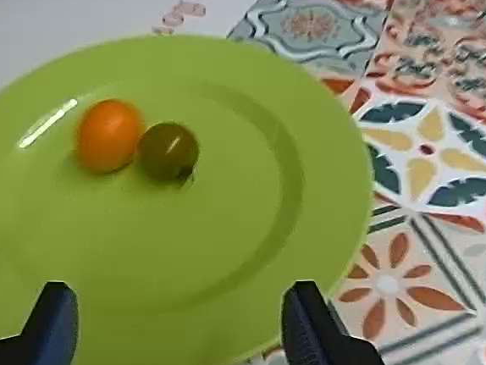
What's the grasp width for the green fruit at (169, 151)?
3.0 centimetres
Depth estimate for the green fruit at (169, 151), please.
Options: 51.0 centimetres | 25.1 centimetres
25.1 centimetres
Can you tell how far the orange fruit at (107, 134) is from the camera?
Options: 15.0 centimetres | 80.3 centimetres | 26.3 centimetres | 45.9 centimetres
26.3 centimetres
